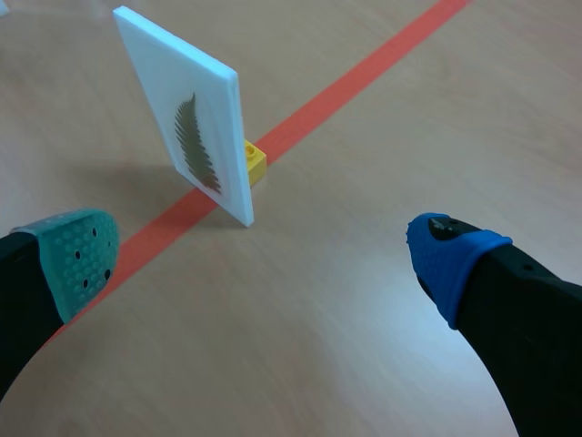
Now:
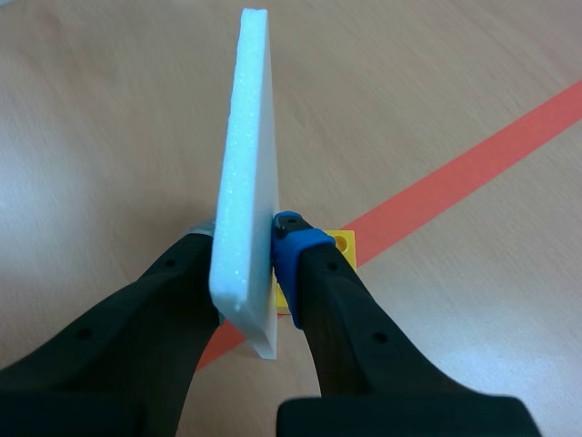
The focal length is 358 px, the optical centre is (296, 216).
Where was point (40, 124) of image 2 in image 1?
[0, 124]
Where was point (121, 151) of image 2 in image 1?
[69, 132]
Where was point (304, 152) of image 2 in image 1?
hidden
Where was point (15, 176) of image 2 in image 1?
out of view
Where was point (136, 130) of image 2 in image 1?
[78, 116]
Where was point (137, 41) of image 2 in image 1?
[66, 53]
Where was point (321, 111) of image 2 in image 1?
hidden
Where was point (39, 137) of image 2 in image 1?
[2, 133]
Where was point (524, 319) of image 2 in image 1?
[373, 187]
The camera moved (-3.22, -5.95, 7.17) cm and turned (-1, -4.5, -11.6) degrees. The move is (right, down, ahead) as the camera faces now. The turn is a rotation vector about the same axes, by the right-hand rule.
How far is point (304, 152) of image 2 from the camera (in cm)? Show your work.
Match in image 1: hidden, so can't triangulate
Estimated depth ≈ 19.6 cm
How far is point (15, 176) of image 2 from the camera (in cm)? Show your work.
Match in image 1: out of view, so can't triangulate
Estimated depth ≈ 18.2 cm
